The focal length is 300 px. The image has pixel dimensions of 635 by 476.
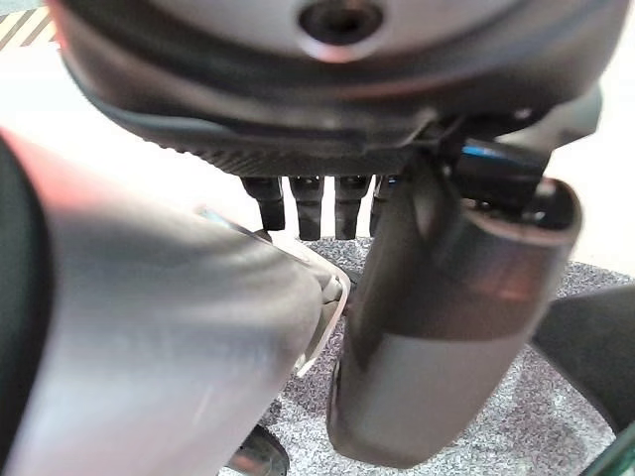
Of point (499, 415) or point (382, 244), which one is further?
point (499, 415)

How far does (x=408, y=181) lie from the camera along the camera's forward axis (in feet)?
0.21

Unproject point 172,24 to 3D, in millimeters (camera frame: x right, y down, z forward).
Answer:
(-22, -32, 40)

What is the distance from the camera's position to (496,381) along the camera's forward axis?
0.232 feet

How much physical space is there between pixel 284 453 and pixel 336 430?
48.6cm

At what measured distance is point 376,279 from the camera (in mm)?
73

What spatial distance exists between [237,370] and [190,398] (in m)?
0.02

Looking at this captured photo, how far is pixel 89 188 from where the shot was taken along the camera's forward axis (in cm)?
5.5

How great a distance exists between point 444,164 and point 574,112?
0.073 ft

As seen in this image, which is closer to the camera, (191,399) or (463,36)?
(463,36)

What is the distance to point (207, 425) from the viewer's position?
2.91 inches

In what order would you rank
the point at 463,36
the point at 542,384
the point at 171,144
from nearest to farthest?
the point at 463,36
the point at 171,144
the point at 542,384

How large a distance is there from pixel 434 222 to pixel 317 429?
548 millimetres

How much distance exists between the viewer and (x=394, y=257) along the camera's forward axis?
67mm

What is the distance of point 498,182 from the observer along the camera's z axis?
0.178ft

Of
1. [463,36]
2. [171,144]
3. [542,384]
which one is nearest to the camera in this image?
[463,36]

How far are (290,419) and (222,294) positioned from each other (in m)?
0.52

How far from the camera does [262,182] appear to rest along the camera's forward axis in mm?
124

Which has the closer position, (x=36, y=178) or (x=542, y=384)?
(x=36, y=178)

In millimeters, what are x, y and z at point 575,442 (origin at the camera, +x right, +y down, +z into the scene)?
(387, 296, 479)

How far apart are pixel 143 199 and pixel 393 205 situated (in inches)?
2.29

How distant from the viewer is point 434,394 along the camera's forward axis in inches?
2.95

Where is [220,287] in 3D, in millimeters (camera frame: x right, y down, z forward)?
(-30, 8, 79)
